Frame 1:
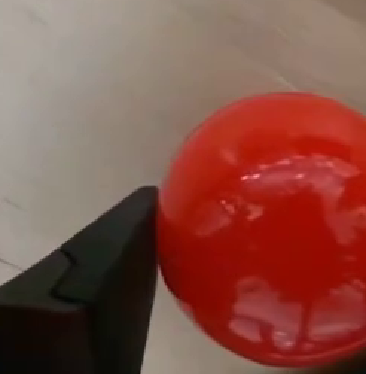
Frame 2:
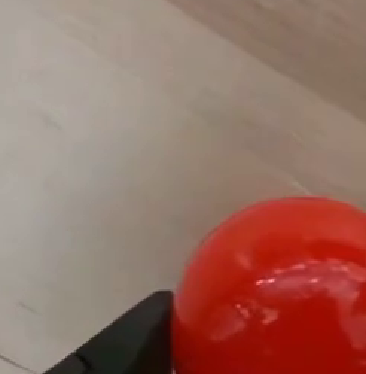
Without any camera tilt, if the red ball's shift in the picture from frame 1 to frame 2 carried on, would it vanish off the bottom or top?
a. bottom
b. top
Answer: a
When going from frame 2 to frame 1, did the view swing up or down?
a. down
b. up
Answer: a
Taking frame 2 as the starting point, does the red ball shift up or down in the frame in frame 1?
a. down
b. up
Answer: b
